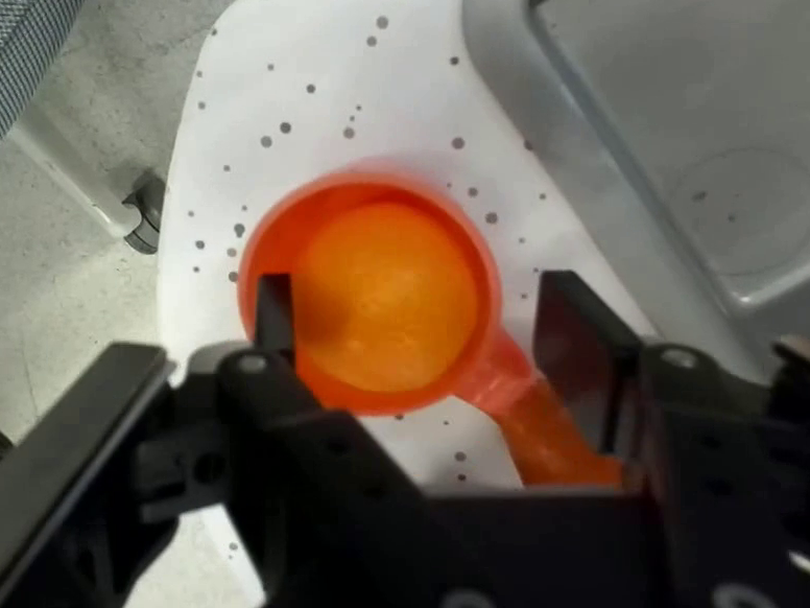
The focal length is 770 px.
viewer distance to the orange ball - 18 centimetres
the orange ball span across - 4 centimetres
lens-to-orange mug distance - 19 centimetres
